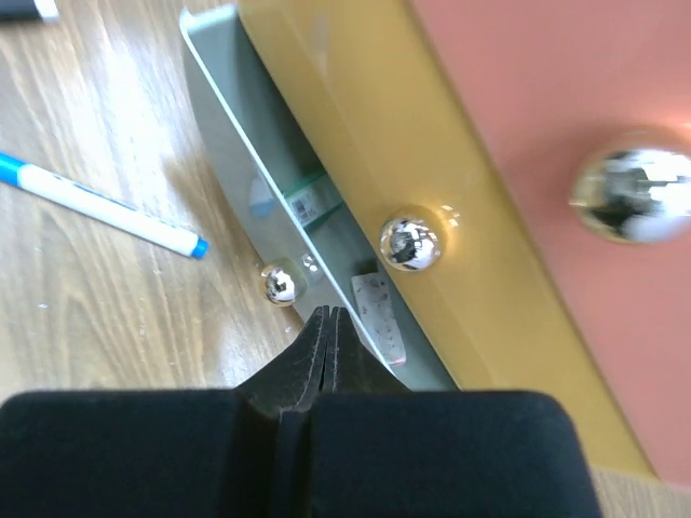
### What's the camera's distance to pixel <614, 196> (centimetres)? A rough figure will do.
9 centimetres.

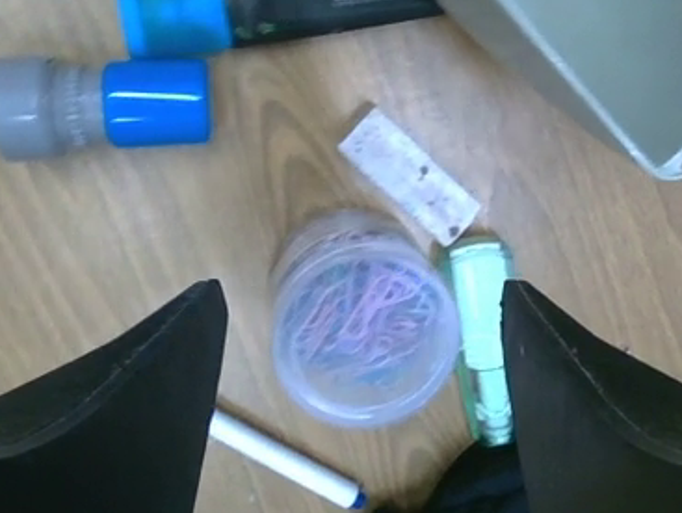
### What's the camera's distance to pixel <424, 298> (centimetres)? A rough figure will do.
22 centimetres.

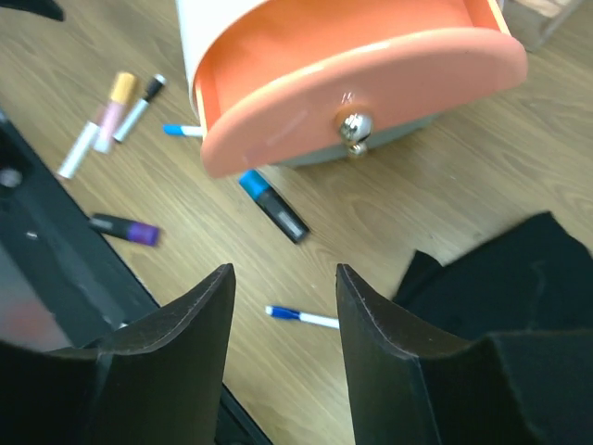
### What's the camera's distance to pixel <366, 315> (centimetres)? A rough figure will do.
9 centimetres.

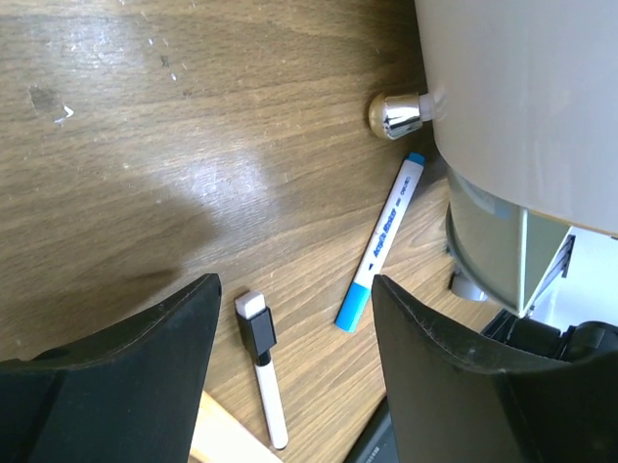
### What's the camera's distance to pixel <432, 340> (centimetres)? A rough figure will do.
8 centimetres.

